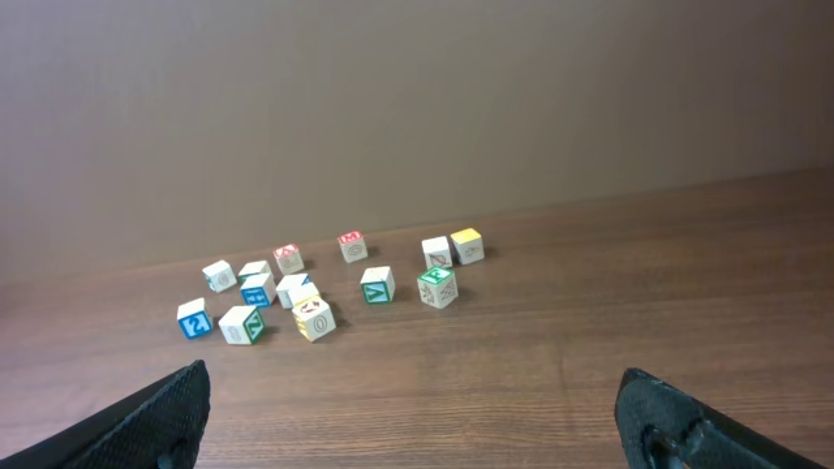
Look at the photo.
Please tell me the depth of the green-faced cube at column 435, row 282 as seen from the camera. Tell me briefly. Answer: The z-distance from the camera to the green-faced cube at column 435, row 282 is 0.433 meters.
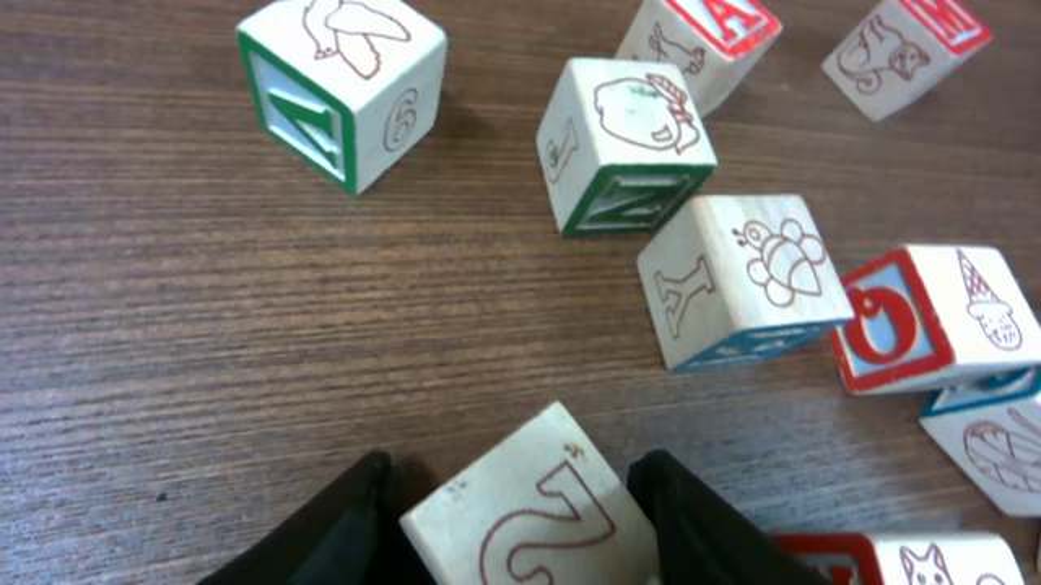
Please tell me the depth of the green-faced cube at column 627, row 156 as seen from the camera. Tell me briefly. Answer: The z-distance from the camera to the green-faced cube at column 627, row 156 is 0.113 meters.
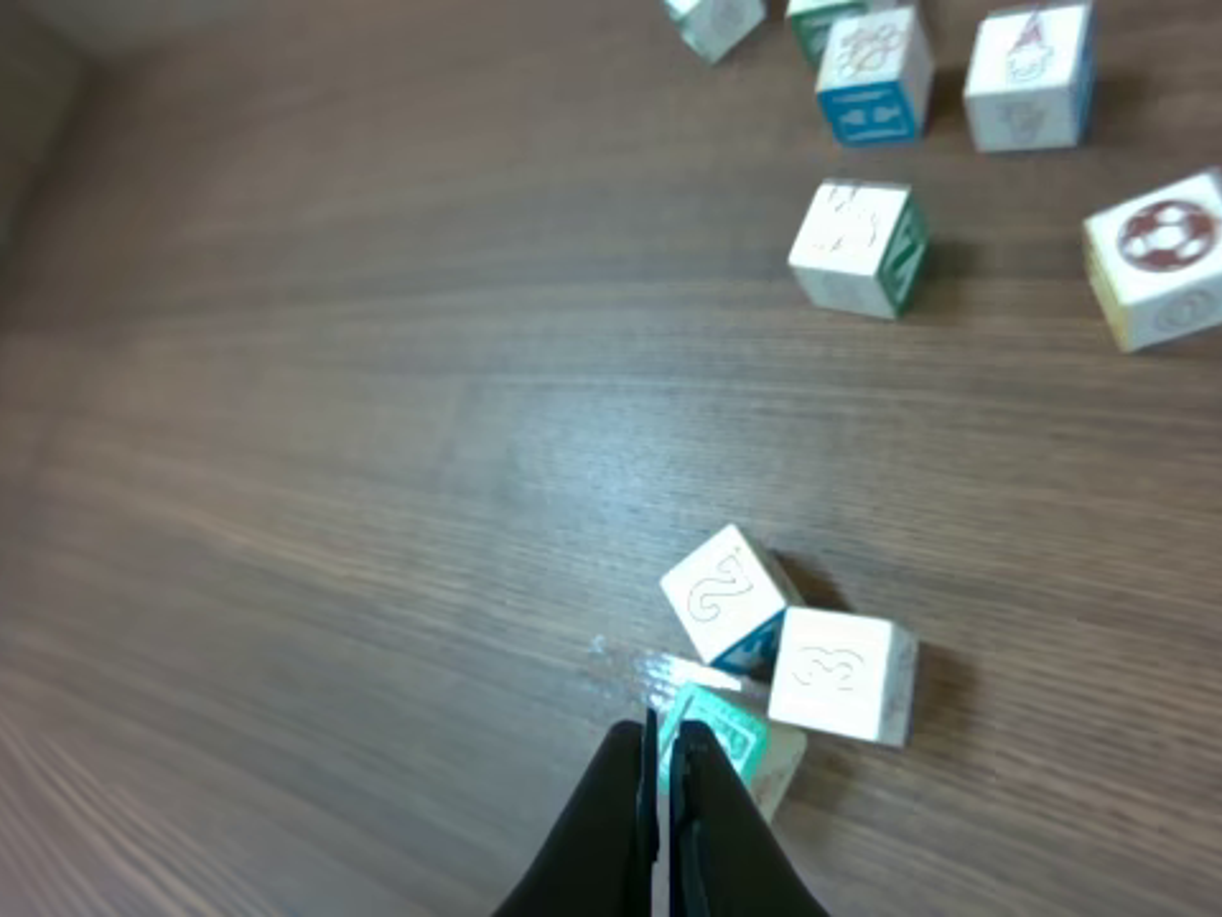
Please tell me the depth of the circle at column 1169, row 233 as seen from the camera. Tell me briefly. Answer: The z-distance from the camera to the circle at column 1169, row 233 is 0.208 meters.
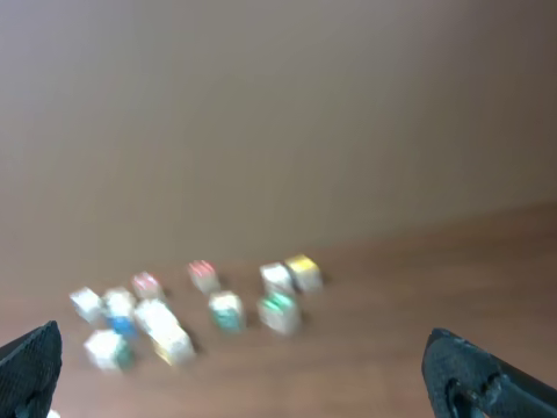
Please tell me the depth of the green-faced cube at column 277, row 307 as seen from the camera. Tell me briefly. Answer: The z-distance from the camera to the green-faced cube at column 277, row 307 is 0.441 meters.
